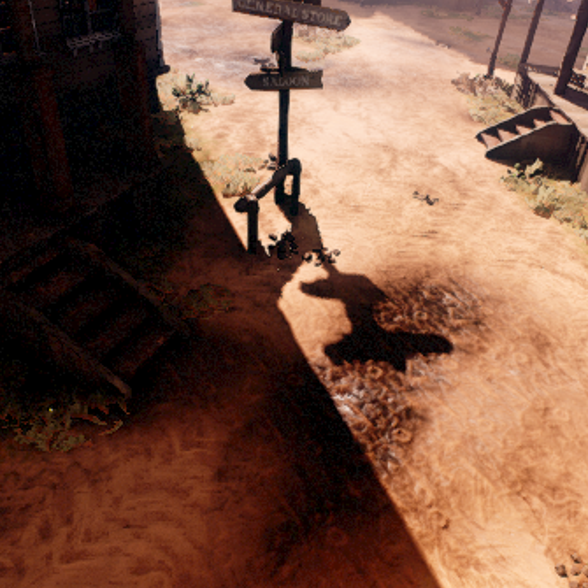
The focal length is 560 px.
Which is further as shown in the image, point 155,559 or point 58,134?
point 58,134

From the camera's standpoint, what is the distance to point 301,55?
18203 millimetres

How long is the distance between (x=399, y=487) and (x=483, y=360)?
235cm

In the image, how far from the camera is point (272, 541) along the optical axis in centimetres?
485

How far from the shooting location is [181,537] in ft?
15.9

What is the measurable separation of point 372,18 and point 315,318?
21321 mm

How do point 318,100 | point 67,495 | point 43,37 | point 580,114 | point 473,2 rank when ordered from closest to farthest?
1. point 67,495
2. point 43,37
3. point 580,114
4. point 318,100
5. point 473,2

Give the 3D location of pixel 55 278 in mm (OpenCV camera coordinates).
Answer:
(-2708, -163, 6683)

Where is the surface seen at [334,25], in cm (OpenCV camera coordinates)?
(63, -393, 840)

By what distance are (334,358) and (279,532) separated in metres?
2.38

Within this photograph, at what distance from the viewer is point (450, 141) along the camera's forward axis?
13.3 metres

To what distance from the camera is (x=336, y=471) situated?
216 inches

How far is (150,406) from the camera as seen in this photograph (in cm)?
604

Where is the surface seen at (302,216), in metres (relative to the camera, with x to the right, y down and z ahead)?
(0.19, -1.30, 9.71)

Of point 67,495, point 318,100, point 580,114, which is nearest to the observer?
point 67,495

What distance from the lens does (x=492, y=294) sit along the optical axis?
816 cm

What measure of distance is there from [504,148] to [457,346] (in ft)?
23.2

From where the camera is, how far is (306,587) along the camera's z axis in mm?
4529

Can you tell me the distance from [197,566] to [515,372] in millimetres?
4347

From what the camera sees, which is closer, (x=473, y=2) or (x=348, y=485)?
(x=348, y=485)

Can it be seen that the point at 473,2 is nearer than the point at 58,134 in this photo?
No

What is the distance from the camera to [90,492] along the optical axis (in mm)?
5162

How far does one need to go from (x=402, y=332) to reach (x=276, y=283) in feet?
6.38
